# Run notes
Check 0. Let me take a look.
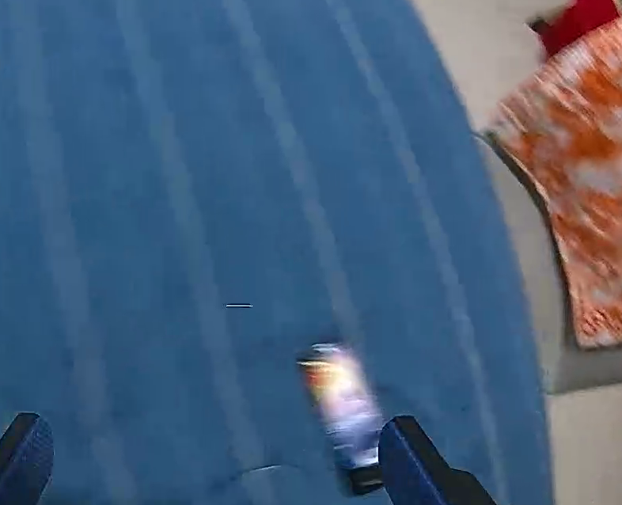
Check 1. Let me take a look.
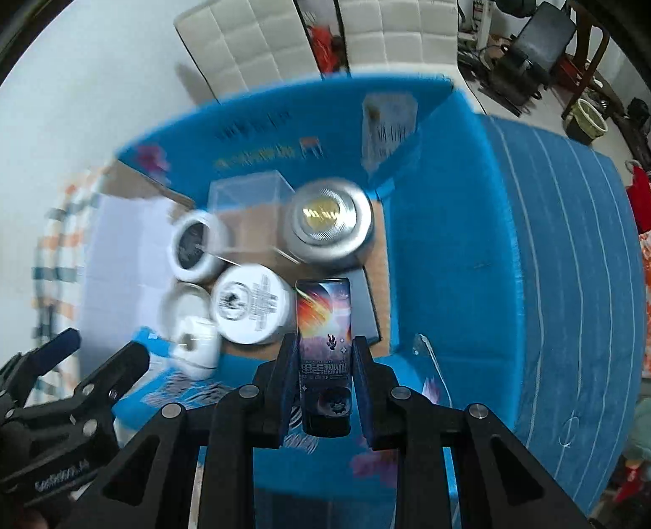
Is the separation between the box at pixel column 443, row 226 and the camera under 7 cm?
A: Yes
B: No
B
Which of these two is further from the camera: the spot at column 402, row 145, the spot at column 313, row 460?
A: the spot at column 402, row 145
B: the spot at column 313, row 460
A
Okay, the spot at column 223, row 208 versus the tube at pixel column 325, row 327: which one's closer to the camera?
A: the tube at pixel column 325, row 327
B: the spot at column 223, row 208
A
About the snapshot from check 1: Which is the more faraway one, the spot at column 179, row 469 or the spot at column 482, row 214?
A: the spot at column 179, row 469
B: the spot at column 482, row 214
B
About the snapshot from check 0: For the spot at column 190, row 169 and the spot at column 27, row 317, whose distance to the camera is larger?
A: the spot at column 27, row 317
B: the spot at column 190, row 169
B
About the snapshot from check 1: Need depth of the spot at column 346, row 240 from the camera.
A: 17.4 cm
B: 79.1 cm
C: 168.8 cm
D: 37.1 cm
A
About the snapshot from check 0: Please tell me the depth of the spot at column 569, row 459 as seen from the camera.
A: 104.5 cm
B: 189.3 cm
A
